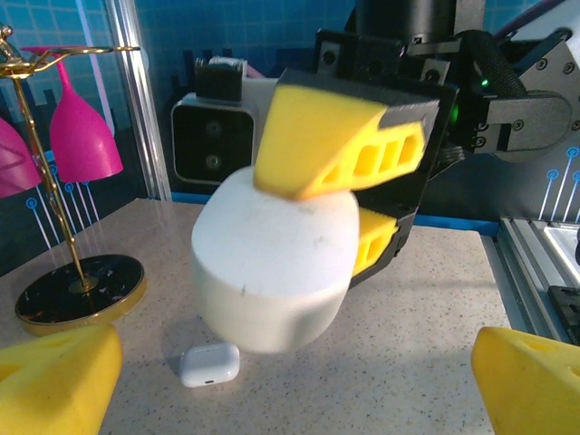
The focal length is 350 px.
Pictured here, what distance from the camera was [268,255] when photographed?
77mm

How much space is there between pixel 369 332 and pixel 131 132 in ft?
2.127

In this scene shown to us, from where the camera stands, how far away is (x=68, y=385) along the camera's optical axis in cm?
7.5

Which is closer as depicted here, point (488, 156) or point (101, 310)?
point (101, 310)

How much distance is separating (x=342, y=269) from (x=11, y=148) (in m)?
0.518

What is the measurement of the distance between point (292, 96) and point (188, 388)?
0.332 meters

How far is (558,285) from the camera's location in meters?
0.460

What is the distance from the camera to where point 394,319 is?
1.364 feet

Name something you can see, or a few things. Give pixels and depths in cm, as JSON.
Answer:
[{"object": "smaller white case", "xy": [209, 364], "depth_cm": 34.3}]

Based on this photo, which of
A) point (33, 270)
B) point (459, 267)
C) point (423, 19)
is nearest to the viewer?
point (423, 19)

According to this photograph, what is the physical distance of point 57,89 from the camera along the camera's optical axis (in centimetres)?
59.6

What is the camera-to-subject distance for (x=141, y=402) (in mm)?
330

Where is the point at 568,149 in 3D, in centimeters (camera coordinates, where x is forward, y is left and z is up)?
(56.0, -44.7, 10.8)

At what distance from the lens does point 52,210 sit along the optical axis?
0.604m

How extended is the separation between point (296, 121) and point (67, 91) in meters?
0.484

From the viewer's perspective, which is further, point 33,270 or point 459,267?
point 33,270

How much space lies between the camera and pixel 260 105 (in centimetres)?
18.0

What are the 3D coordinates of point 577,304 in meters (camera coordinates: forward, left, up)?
(0.409, -0.338, -0.102)
